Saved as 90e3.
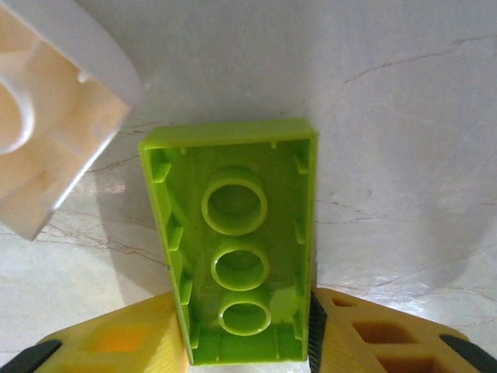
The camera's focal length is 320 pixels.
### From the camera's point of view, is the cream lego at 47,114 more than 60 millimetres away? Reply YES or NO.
NO

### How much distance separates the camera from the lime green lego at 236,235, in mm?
69 millimetres

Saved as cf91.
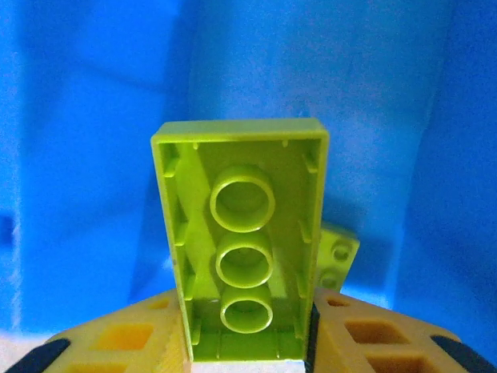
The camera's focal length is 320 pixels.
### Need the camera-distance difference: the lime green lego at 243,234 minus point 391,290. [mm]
-97 millimetres

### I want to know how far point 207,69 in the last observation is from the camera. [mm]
171 millimetres

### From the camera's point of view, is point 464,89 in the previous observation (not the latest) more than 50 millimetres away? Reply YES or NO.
YES

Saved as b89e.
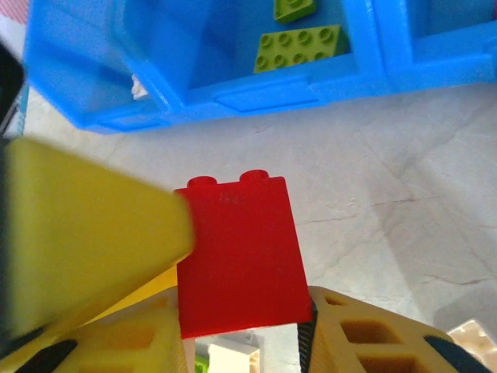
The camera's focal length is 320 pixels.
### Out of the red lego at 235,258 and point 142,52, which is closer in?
The red lego at 235,258

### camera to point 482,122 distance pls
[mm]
177 millimetres

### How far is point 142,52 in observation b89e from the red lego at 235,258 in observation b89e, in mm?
175 millimetres

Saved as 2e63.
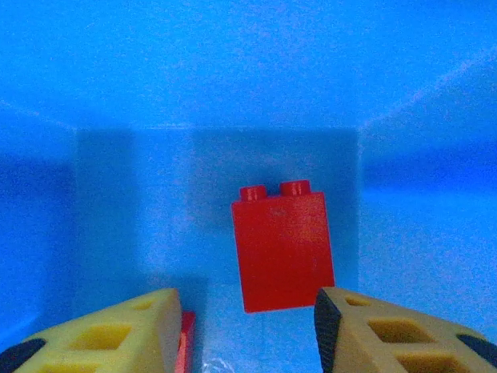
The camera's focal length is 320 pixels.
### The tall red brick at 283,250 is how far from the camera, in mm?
107 millimetres

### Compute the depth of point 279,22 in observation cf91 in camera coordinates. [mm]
161 millimetres

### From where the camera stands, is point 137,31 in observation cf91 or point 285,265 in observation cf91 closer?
Point 285,265 in observation cf91

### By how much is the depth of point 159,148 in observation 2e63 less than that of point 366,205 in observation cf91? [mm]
34 millimetres

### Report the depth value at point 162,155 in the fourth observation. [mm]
136 millimetres

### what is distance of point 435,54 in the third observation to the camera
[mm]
144 millimetres

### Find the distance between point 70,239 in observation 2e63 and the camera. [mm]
135 millimetres

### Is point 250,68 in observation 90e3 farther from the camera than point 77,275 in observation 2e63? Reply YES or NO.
NO

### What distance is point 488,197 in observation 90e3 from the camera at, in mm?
78 millimetres

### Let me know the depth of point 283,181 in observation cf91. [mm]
69 millimetres

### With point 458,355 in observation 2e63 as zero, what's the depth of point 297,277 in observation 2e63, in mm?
50 millimetres

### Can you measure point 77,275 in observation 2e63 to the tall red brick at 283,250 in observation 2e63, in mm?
95 millimetres

